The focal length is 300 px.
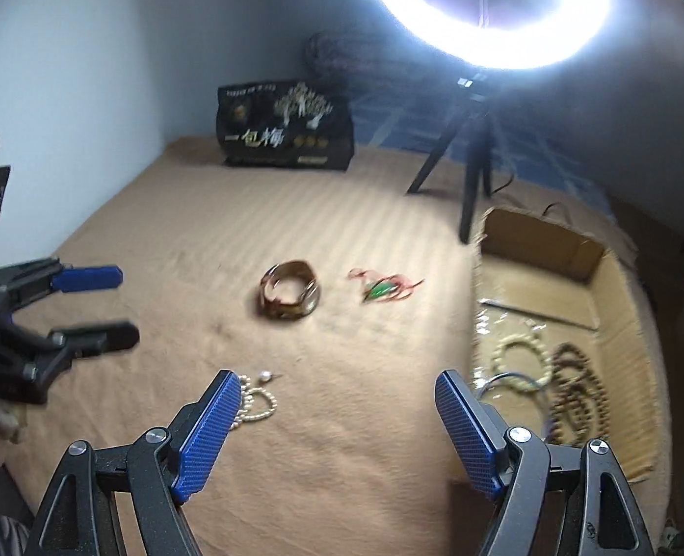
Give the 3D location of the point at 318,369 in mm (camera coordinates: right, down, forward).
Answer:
(-19, 75, 238)

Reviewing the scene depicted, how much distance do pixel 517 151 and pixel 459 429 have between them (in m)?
0.737

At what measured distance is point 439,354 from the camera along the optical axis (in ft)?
0.796

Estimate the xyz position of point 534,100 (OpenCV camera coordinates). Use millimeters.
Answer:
(932, -872, 1057)

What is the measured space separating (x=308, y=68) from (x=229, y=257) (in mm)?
1011

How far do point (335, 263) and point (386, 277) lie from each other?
5.7 cm

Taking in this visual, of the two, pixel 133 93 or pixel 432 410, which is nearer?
pixel 432 410

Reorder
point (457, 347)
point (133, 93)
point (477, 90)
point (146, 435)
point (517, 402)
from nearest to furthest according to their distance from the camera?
point (146, 435)
point (517, 402)
point (457, 347)
point (477, 90)
point (133, 93)

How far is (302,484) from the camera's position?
0.174 metres

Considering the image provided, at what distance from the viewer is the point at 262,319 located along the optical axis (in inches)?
10.85

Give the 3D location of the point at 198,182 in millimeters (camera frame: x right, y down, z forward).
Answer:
(-257, -175, 482)

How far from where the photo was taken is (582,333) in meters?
0.237

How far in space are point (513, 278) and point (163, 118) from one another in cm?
76.6

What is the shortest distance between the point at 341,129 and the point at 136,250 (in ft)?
1.166

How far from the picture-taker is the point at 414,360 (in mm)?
240

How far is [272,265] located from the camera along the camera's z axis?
32.5 centimetres

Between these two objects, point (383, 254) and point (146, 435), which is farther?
point (383, 254)

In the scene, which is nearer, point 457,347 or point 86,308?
point 457,347

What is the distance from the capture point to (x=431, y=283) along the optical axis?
0.300 m

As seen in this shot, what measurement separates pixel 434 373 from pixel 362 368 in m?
0.060

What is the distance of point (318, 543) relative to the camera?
0.143 meters

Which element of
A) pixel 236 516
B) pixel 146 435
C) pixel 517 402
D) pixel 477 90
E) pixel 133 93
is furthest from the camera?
pixel 133 93

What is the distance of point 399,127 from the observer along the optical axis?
2.193ft
